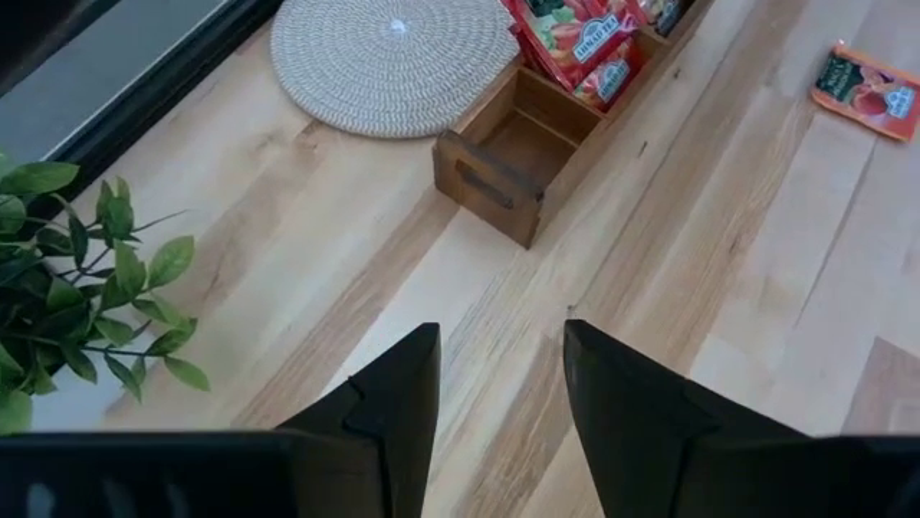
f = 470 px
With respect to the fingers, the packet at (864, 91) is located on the right.
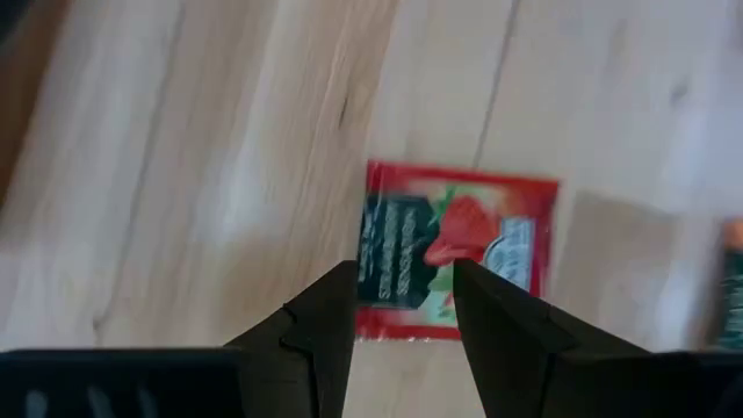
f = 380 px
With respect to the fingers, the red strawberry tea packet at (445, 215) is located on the right.
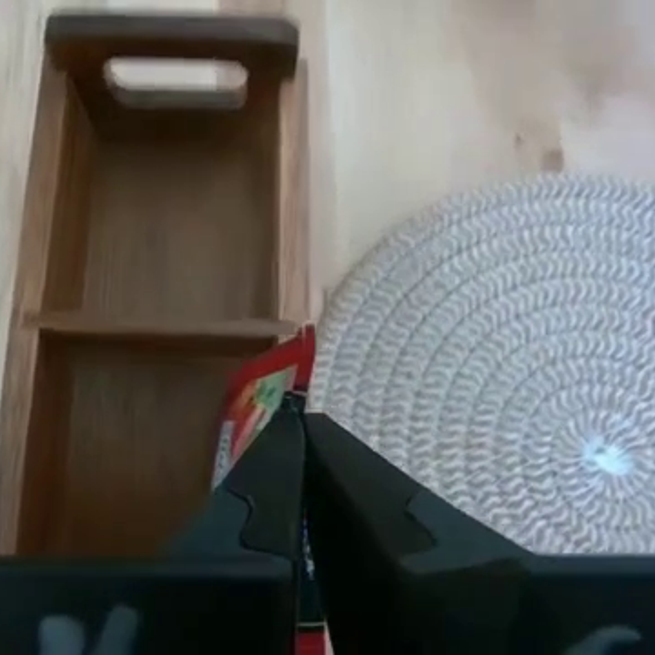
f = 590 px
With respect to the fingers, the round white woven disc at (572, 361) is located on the right.
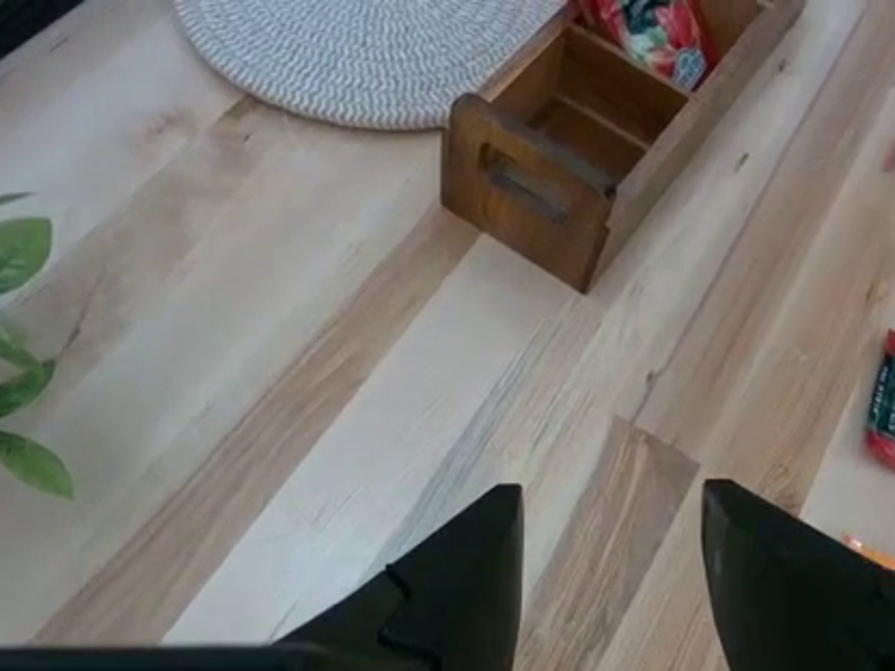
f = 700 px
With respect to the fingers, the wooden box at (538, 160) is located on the left.
